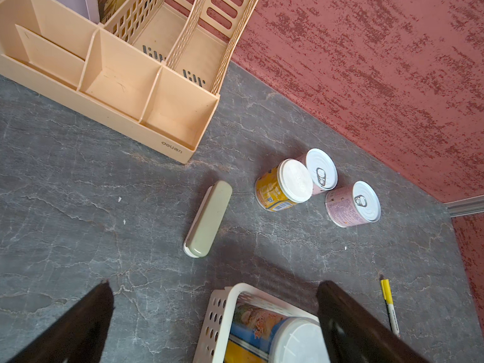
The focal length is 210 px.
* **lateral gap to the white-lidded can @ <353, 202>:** Right: 10.1in.
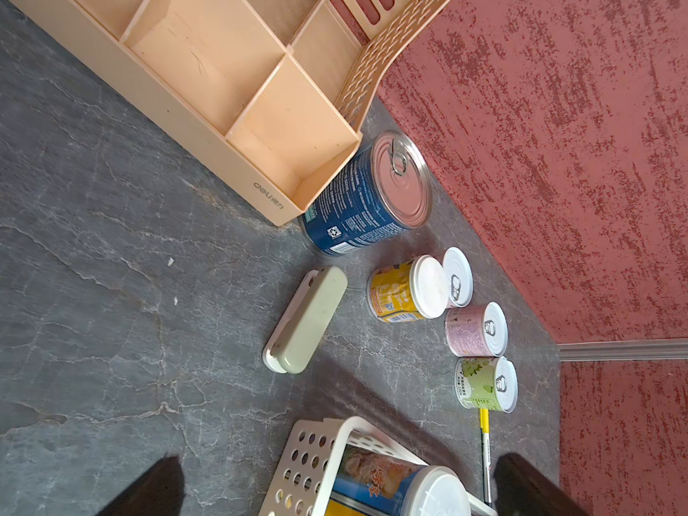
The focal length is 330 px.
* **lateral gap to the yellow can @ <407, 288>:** Right: 3.0in.
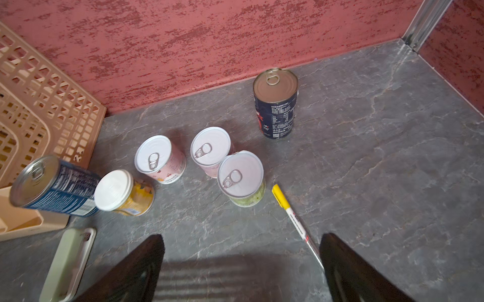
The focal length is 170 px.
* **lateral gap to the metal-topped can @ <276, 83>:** Right: 2.3in.
